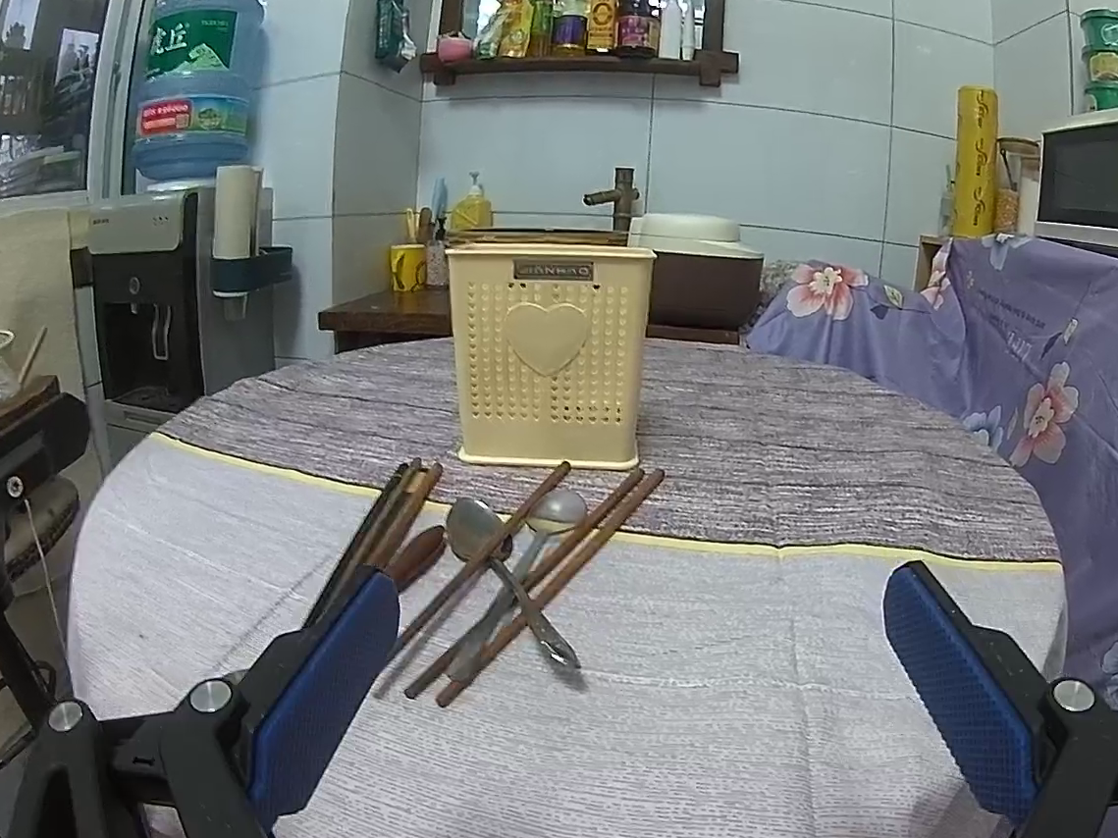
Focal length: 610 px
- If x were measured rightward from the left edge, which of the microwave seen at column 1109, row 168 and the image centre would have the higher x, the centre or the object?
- the object
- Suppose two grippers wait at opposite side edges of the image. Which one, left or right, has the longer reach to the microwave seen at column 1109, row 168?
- left
